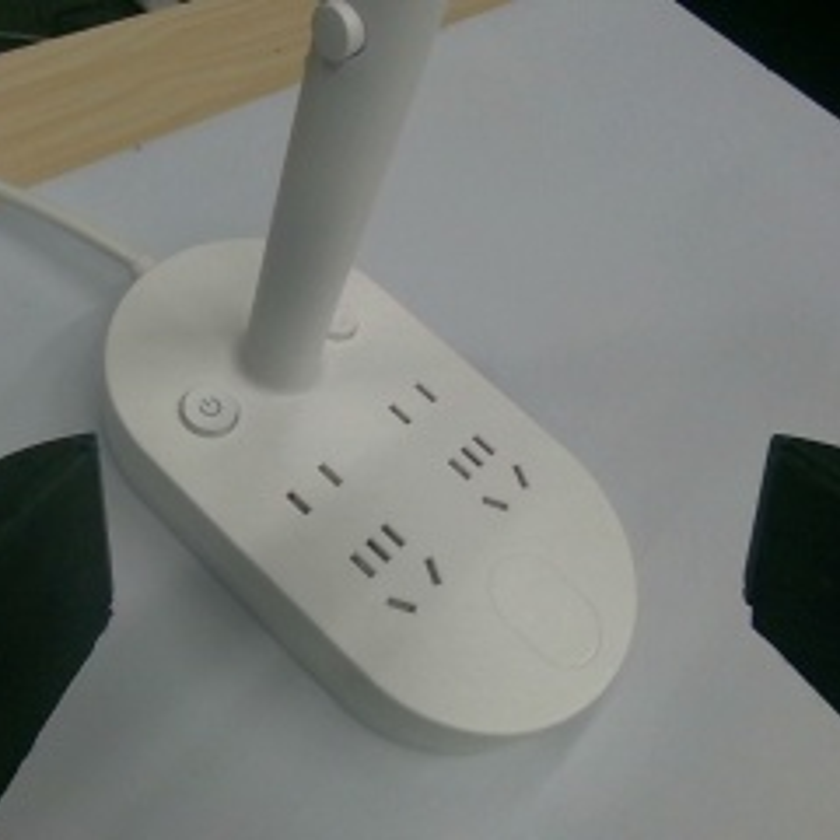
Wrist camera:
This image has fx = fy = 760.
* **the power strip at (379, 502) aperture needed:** 0.100 metres
